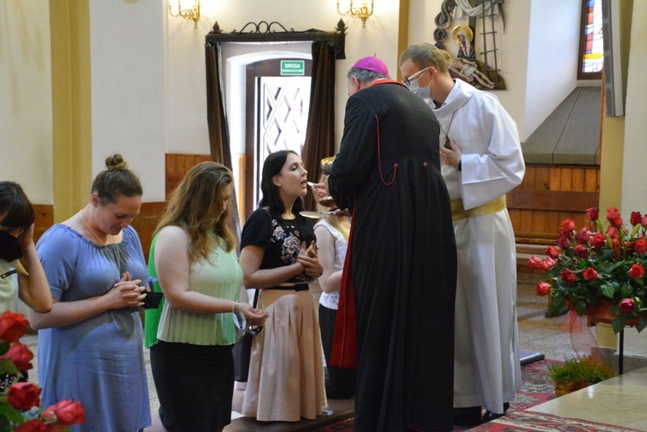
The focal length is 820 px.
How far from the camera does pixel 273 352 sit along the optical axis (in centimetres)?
375

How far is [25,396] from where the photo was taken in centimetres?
119

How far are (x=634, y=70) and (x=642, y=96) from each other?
162 millimetres

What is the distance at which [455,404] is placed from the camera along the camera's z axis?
3.74 m

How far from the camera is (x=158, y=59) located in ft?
21.2

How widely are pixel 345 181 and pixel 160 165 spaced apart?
3.61 metres

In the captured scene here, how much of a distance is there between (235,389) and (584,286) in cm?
187

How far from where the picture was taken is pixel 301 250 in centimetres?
372

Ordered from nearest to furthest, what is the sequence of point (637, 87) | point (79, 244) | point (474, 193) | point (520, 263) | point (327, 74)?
1. point (79, 244)
2. point (474, 193)
3. point (637, 87)
4. point (520, 263)
5. point (327, 74)

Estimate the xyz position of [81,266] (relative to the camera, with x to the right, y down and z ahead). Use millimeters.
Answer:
(-818, 171, 2777)

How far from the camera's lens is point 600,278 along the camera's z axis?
12.6ft

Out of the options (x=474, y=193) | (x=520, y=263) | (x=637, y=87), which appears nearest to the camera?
(x=474, y=193)

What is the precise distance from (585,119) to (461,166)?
6.80 metres

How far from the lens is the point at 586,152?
9.62m

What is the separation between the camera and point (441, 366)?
3277 millimetres

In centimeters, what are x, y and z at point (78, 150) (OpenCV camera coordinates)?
(-183, -49, 615)

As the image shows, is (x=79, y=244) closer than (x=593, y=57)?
Yes

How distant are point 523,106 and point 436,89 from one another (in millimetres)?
6358

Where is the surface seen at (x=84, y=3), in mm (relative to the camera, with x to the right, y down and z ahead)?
(-1740, -1552, 5996)

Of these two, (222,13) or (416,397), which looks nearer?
(416,397)

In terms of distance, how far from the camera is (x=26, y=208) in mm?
2455

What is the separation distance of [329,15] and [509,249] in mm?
7650

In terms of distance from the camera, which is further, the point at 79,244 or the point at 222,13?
the point at 222,13
